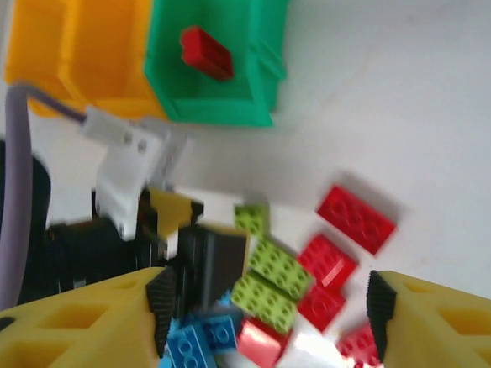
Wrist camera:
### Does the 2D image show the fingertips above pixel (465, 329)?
yes

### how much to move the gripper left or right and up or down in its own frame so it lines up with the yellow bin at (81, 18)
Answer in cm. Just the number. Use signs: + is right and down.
-22, -5

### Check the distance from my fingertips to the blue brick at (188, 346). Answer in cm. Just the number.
27

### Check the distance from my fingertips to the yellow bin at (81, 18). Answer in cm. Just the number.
40

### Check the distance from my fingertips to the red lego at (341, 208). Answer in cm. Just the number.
21

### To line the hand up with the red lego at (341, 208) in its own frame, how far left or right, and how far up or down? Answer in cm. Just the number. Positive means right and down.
6, 9

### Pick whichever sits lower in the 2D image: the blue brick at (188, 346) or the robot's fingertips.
the blue brick at (188, 346)

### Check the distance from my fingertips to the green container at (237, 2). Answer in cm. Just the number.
35

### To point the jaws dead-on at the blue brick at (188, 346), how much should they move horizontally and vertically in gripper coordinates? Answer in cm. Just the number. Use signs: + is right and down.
-8, 23

